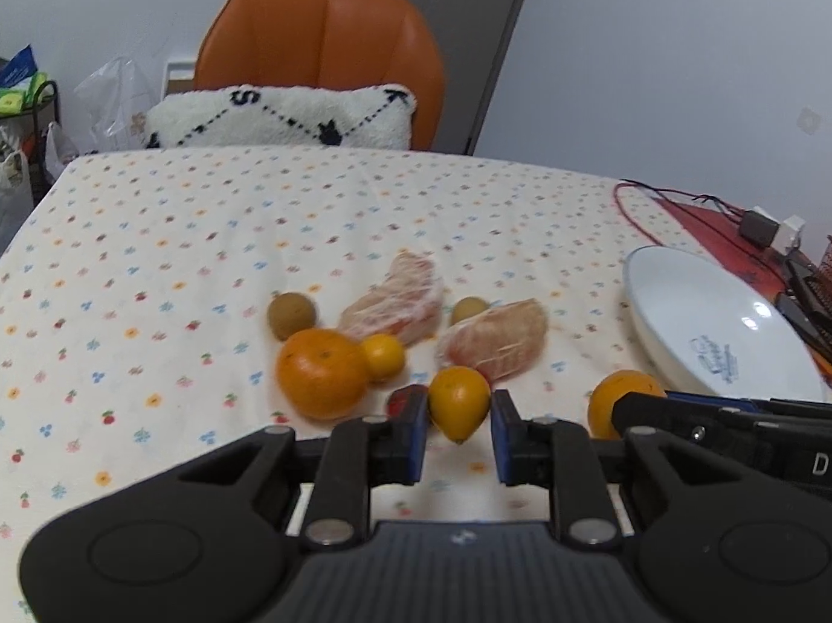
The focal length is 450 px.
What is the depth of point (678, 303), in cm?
36.3
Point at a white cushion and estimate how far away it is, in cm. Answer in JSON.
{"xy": [281, 124], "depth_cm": 63.8}
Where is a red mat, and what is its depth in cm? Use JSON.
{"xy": [698, 217], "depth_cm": 60.6}
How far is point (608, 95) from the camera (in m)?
1.280
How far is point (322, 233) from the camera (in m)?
0.313
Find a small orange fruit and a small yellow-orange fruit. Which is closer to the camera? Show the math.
Small orange fruit: pixel (382, 358), depth: about 21.6 cm
Small yellow-orange fruit: pixel (458, 400), depth: about 14.5 cm
Depths: 14.5 < 21.6
Closer: small yellow-orange fruit
